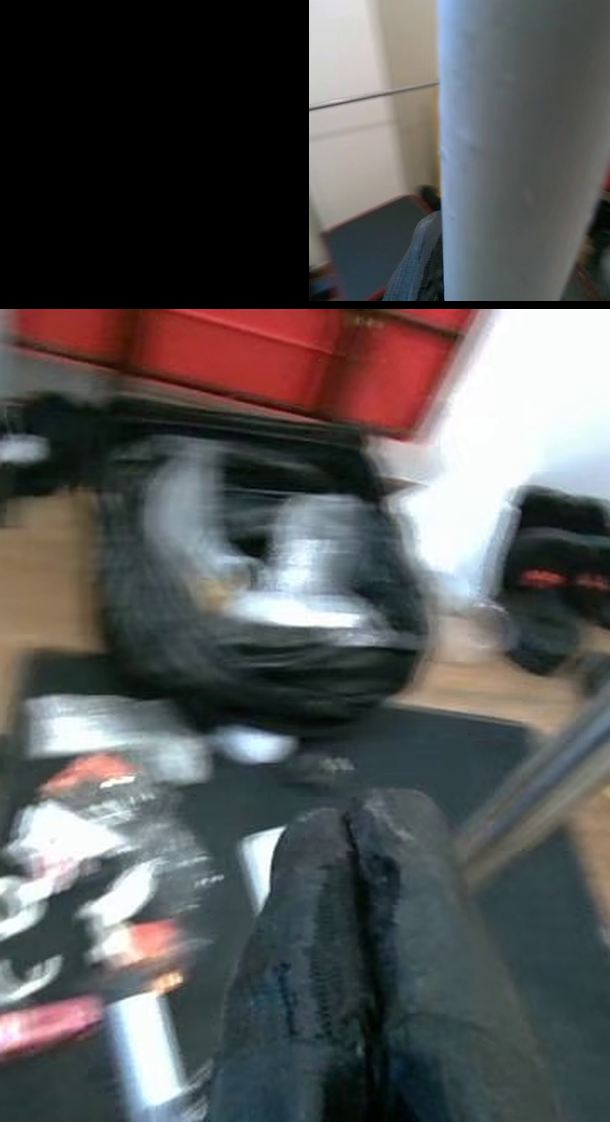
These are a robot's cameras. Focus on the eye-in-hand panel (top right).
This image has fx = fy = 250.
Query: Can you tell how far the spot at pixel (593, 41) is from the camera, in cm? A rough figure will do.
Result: approx. 4 cm
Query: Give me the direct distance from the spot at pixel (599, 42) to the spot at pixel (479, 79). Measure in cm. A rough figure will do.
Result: approx. 2 cm
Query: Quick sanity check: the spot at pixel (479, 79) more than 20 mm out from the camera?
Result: yes
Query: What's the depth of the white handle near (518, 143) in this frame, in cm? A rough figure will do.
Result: approx. 5 cm
